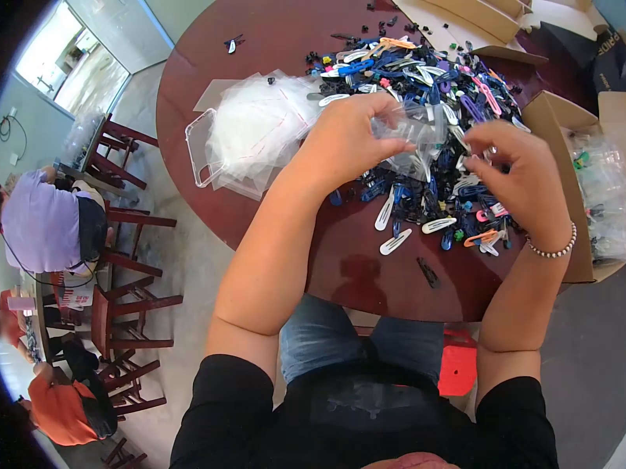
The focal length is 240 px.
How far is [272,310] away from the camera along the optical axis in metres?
0.26

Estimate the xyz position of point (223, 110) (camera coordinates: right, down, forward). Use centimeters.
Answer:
(-15.2, -20.1, 33.9)

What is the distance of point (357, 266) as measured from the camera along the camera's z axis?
298mm

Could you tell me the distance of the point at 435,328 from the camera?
1.594 ft

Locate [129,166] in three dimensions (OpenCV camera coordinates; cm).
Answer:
(-161.2, -57.1, 156.3)

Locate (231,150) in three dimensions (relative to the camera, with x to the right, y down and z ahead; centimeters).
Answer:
(-12.3, -12.3, 32.7)

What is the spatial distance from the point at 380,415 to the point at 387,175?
29.5 cm

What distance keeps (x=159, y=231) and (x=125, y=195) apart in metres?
0.51

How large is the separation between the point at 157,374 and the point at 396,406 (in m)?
1.68

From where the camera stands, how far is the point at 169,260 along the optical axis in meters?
1.27

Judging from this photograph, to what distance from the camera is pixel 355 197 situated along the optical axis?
1.016ft

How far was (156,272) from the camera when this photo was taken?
4.056 ft

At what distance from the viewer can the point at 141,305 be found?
98.9 centimetres

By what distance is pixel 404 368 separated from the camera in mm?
395

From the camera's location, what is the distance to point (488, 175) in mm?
170

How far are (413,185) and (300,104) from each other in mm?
203
